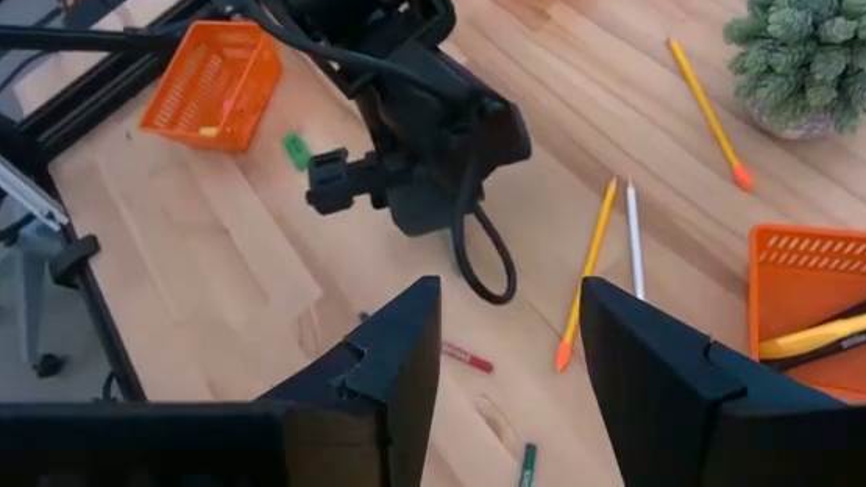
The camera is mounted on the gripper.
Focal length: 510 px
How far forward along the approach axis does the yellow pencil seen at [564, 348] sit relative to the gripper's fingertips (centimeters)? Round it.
25 cm

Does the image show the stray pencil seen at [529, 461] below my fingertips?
yes

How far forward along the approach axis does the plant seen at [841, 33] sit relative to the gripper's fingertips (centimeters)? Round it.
25 cm

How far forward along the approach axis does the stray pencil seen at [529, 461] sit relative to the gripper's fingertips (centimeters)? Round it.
20 cm

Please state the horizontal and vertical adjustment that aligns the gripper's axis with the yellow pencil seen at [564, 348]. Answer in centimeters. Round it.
right by 7 cm and down by 19 cm

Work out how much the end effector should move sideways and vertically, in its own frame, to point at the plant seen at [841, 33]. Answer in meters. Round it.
right by 0.23 m and up by 0.05 m

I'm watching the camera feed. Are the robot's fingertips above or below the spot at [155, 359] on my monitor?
above

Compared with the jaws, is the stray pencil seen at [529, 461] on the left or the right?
right

